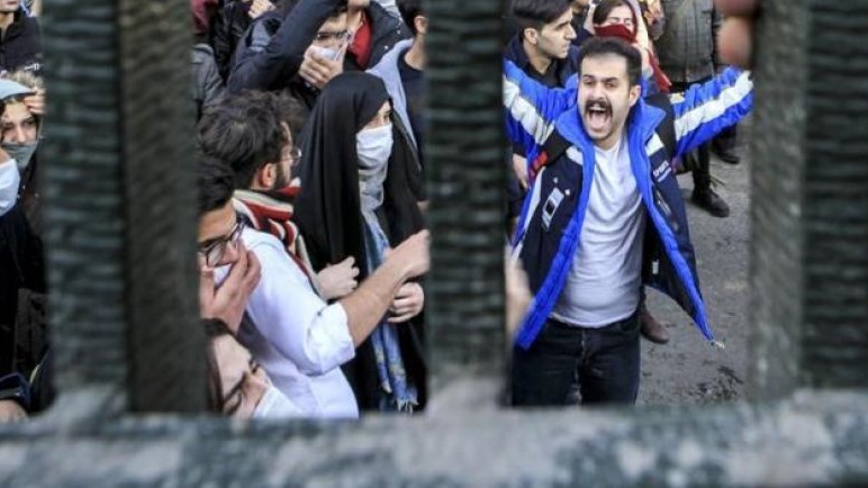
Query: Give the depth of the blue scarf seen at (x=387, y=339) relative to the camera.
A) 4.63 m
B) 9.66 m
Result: A
